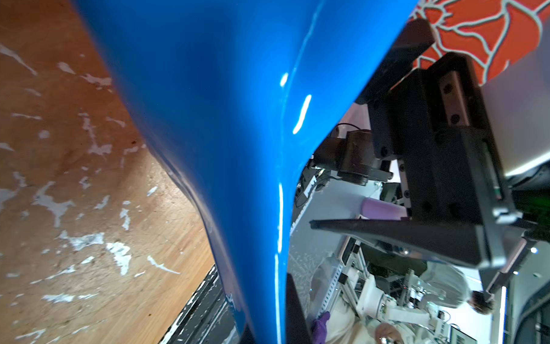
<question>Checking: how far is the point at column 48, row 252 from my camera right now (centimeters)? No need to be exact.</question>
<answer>17</answer>
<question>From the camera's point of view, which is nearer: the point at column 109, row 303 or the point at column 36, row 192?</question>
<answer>point at column 36, row 192</answer>
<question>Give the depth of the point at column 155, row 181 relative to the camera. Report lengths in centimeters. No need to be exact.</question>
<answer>22</answer>
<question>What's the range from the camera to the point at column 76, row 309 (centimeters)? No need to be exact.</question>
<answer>19</answer>
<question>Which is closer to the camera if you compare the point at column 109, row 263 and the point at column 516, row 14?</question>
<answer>point at column 109, row 263</answer>
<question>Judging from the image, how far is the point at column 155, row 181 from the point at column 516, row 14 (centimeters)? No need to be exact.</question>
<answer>63</answer>
